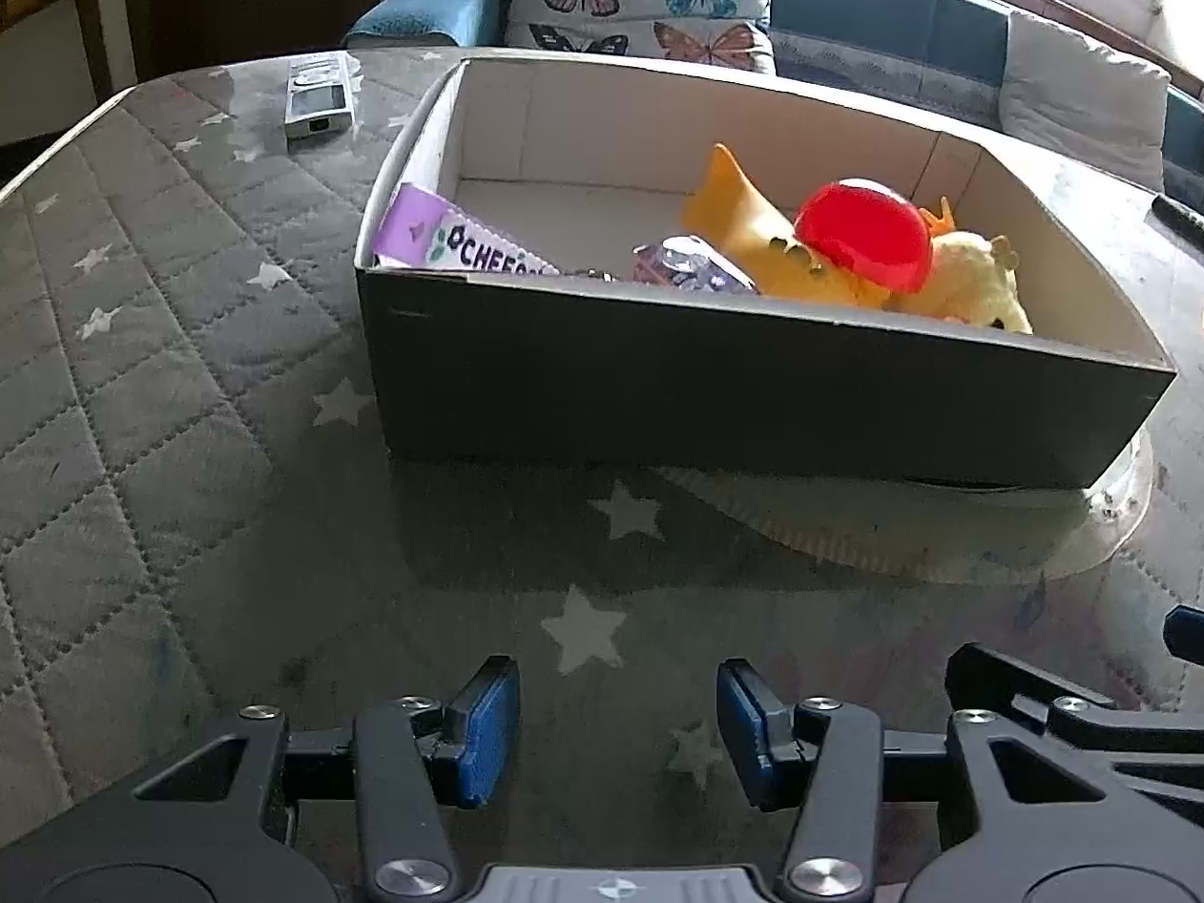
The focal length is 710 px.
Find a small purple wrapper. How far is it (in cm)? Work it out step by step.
Position in the image: (693, 266)
Endpoints: (635, 260), (735, 267)
Apparent size = sqrt((735 - 635)^2 + (267 - 260)^2) = 100 px
Physical size ≈ 3.3 cm
Depth = focal length * physical size / apparent size = 710 * 3.3 / 100 = 23.4 cm
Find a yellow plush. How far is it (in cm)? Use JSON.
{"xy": [984, 276], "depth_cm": 23.8}
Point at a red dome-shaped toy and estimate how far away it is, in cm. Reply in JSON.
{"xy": [866, 233], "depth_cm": 22.5}
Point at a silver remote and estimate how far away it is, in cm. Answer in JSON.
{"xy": [318, 99], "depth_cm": 37.7}
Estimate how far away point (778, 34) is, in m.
1.50
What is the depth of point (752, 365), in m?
0.19
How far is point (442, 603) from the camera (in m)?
0.19
